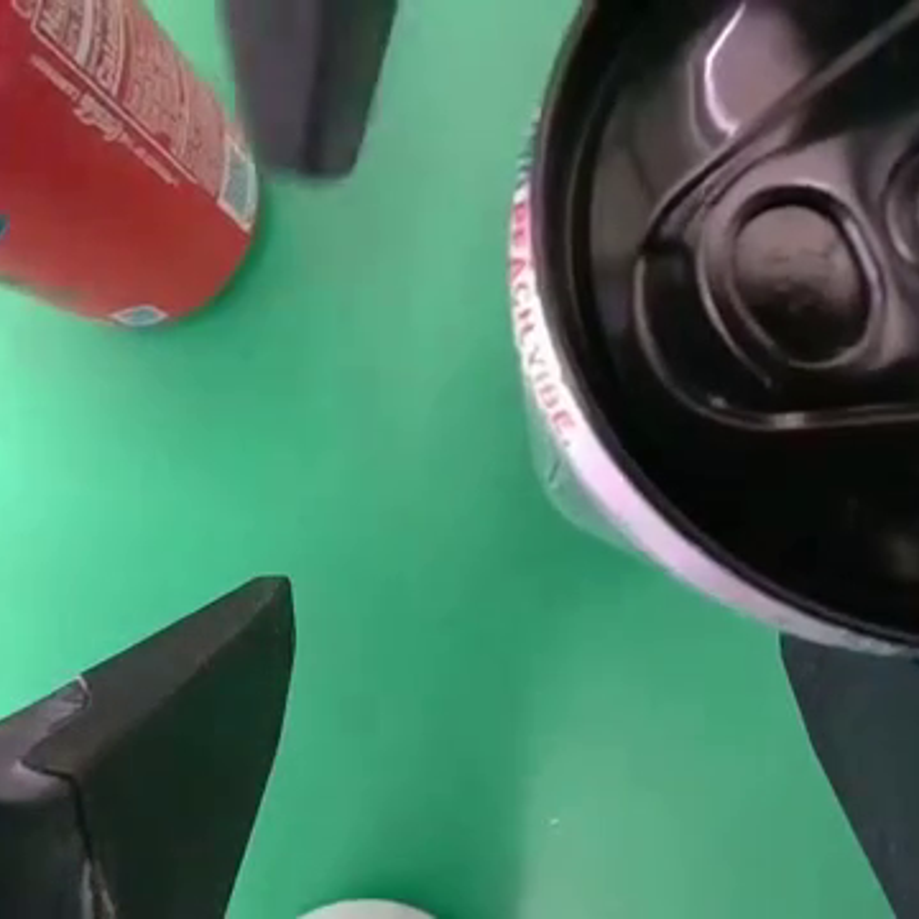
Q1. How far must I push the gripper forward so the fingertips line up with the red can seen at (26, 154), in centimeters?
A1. About 4.0 centimeters.

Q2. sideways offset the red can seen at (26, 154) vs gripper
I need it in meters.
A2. Approximately 0.079 meters to the left.

